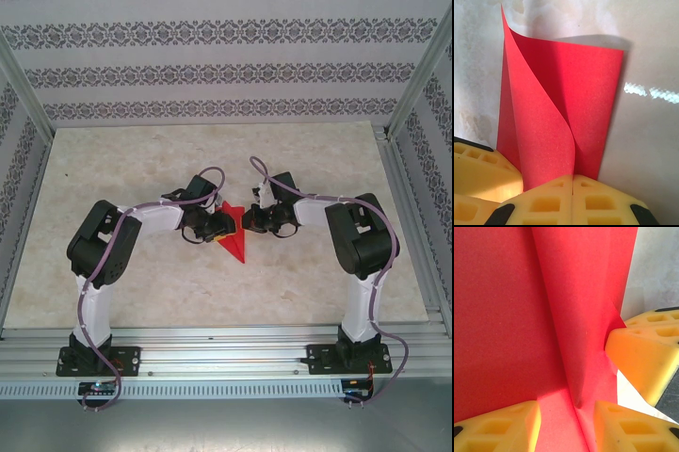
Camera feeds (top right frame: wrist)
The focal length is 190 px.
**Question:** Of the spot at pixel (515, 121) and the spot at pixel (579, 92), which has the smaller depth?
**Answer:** the spot at pixel (579, 92)

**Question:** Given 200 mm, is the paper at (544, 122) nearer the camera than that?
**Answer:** yes

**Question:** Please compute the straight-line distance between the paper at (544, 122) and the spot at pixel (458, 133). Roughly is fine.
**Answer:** 174 mm

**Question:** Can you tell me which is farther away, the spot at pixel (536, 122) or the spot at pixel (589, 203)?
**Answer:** the spot at pixel (536, 122)

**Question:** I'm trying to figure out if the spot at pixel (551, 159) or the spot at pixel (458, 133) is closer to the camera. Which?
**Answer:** the spot at pixel (551, 159)

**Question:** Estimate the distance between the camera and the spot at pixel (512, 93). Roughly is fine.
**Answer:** 114 mm

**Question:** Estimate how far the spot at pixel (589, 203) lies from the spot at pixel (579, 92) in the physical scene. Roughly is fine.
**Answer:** 47 mm

